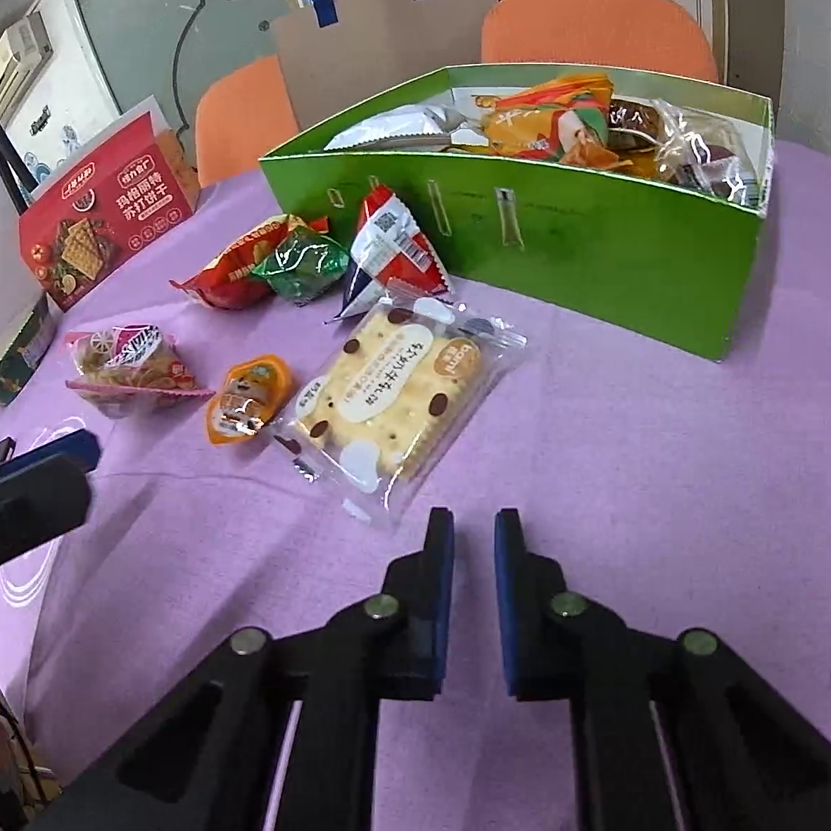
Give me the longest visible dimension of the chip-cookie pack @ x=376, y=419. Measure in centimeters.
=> 8.4 cm
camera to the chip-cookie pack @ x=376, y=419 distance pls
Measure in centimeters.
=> 14.7 cm
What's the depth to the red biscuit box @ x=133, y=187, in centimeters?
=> 31.8 cm
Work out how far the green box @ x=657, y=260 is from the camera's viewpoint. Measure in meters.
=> 0.133 m
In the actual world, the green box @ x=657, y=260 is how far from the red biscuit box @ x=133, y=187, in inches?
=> 20.3 in
